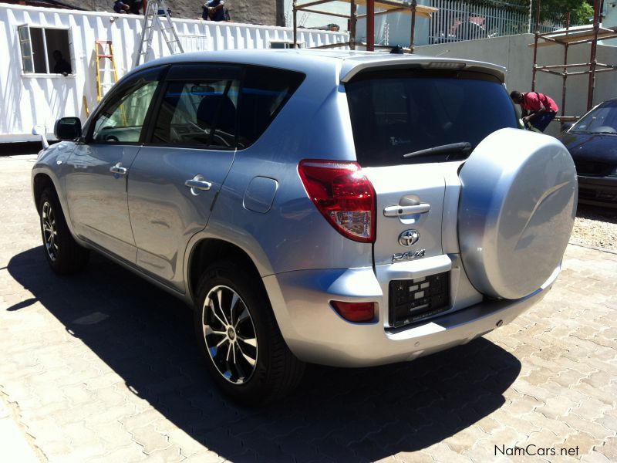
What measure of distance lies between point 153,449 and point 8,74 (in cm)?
1258

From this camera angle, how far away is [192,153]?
3420 millimetres

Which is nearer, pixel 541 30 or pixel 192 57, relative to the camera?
pixel 192 57

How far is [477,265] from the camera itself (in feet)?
9.46

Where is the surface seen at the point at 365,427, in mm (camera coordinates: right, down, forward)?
(299, 1017, 3068)

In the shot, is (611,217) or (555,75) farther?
(555,75)

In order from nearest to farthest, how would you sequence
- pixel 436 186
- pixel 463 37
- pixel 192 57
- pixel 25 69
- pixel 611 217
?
pixel 436 186 → pixel 192 57 → pixel 611 217 → pixel 25 69 → pixel 463 37

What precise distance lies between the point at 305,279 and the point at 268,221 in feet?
1.11

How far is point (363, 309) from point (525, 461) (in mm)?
1101

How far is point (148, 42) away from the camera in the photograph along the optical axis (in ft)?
46.6

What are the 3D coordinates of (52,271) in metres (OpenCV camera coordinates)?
(-2.38, 0.37, 5.47)

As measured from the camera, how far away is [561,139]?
893cm

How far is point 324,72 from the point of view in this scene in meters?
2.87

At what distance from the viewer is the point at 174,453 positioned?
9.35ft

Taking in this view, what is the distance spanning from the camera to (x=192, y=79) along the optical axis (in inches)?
144

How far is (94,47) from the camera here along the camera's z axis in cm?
1394

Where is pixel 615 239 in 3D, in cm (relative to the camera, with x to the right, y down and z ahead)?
(358, 9, 688)

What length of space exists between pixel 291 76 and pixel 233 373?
1.62 metres

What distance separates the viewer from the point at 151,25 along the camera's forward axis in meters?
14.1

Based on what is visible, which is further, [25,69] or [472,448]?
[25,69]

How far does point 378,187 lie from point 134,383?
194 centimetres

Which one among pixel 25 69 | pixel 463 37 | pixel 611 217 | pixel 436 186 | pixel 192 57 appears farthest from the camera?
pixel 463 37

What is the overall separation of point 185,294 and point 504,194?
6.33ft
